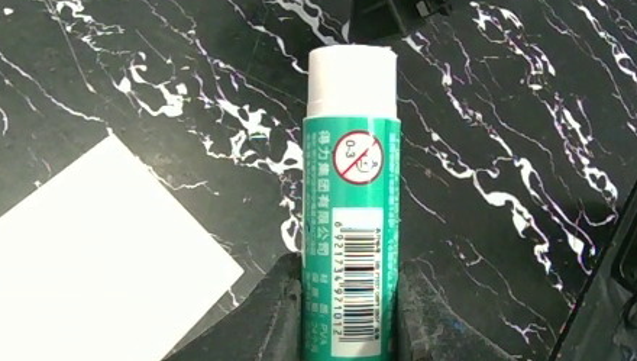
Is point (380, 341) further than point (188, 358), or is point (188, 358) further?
point (380, 341)

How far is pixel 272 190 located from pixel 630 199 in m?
0.354

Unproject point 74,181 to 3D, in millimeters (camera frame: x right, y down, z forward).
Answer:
(-132, 1, 349)

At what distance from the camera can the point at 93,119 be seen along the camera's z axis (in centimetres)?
36.6

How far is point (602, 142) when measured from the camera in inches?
22.47

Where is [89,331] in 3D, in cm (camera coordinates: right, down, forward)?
(-11.7, 7.8, 32.7)

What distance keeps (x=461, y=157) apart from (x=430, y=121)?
3.7 centimetres

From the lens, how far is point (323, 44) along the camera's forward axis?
460 mm

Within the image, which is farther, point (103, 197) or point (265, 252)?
point (265, 252)

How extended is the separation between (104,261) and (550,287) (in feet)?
1.087

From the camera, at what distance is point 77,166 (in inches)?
13.86

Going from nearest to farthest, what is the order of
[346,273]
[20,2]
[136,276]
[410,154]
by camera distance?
[346,273] < [136,276] < [20,2] < [410,154]

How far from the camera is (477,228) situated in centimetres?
46.7

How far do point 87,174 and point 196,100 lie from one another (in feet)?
0.271

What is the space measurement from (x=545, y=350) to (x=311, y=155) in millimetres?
403

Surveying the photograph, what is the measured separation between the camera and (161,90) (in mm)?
391

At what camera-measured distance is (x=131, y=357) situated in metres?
0.332

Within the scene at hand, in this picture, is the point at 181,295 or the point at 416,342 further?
the point at 181,295

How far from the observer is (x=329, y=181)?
11.7 cm

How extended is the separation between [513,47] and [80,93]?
0.371 m

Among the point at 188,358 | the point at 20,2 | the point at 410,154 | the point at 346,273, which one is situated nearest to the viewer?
the point at 188,358

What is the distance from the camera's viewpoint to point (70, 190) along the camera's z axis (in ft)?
1.137

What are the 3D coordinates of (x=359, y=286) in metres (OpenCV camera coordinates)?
(0.008, 0.020, 0.117)
